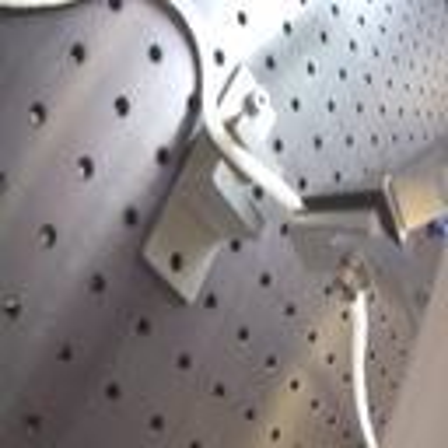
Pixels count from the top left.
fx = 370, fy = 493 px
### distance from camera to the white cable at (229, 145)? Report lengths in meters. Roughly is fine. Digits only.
0.15

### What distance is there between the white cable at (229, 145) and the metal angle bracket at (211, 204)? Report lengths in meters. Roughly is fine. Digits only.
0.02

